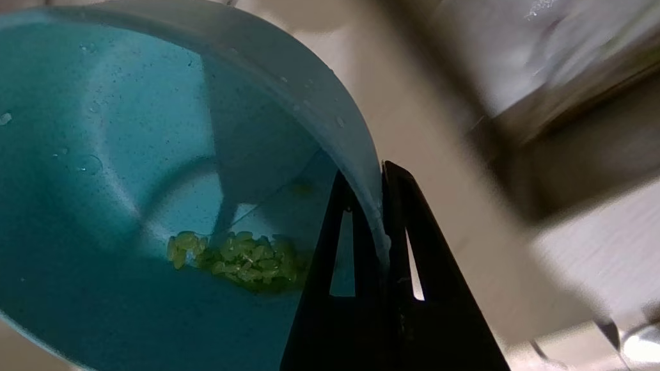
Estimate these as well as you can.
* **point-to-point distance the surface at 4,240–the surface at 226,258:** 7.2 cm
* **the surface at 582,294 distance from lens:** 36.2 cm
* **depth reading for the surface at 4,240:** 13.2 cm
